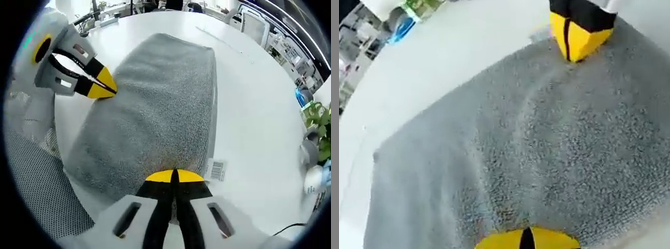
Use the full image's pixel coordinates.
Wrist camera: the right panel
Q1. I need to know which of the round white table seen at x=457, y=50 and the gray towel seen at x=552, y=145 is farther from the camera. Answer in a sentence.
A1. Ranking the round white table seen at x=457, y=50 and the gray towel seen at x=552, y=145 by depth, the farther comes out as the round white table.

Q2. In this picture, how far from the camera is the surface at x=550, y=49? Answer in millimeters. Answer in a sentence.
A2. The range from the camera to the surface at x=550, y=49 is 179 mm.

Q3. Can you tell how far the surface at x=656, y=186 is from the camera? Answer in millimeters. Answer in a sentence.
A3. From the lens, the surface at x=656, y=186 is about 84 mm away.

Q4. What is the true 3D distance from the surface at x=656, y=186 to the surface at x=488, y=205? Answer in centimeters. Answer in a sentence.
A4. The Euclidean distance from the surface at x=656, y=186 to the surface at x=488, y=205 measures 10.7 cm.

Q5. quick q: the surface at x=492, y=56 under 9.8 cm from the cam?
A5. No.

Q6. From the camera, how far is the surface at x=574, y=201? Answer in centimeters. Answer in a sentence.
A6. The distance from the camera to the surface at x=574, y=201 is 10.5 cm.

